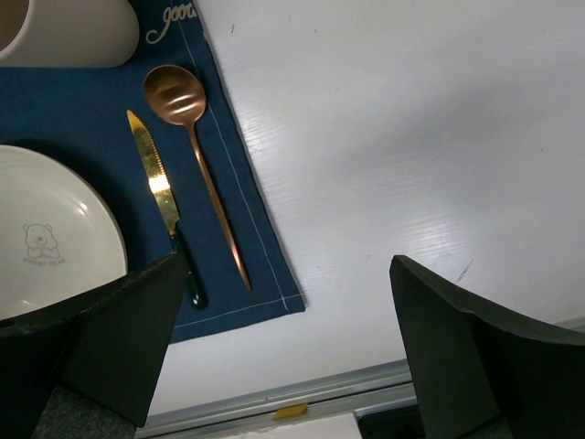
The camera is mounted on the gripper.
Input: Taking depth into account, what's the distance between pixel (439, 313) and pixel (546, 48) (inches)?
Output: 11.1 in
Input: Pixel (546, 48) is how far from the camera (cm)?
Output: 27.7 cm
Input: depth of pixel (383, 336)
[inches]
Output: 14.1 in
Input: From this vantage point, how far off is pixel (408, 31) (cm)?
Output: 28.0 cm
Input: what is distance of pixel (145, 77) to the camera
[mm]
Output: 280 mm
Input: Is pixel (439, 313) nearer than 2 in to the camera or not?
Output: nope
